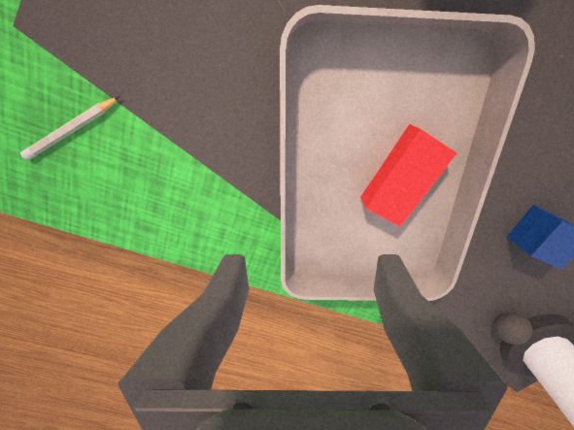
lateral move to align with the ball near x=513, y=328 ... Right 224 millimeters
lateral move to align with the block near x=406, y=175 ... Right 77 millimeters
lateral move to align with the block near x=549, y=237 ... Right 211 millimeters
lateral move to align with the pencil near x=67, y=129 ... Left 195 millimeters
lateral move to align with the tray near x=361, y=121 ... Right 41 millimeters
lateral move to align with point x=544, y=43 ... Right 175 millimeters
the ball near x=513, y=328 z-depth ... 339 millimeters
closer to fingertips, point x=544, y=360 vs point x=283, y=2 ... Point x=283, y=2
